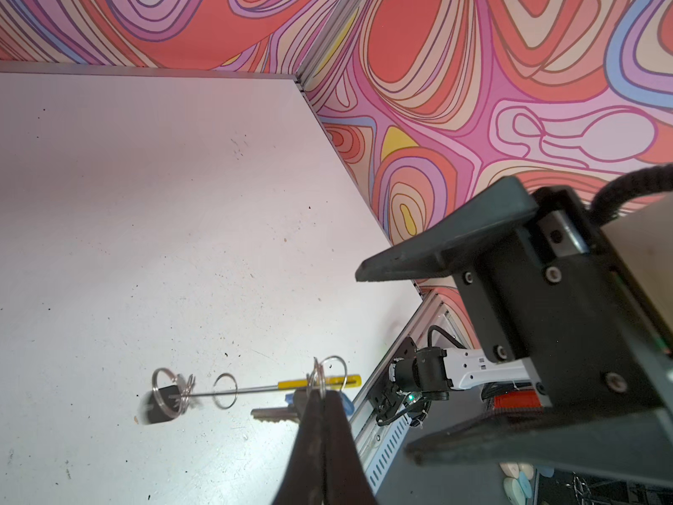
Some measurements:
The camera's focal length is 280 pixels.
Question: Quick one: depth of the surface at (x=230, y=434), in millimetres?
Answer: Somewhere near 404 mm.

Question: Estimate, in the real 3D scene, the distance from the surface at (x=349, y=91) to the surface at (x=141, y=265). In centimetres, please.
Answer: Estimated: 68 cm.

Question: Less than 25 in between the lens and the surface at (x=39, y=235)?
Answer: yes

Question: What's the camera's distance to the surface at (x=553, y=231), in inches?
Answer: Roughly 5 in from the viewpoint.

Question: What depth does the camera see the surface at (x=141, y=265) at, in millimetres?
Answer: I'd estimate 404 mm.

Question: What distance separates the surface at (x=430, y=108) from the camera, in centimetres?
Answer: 70 cm from the camera.

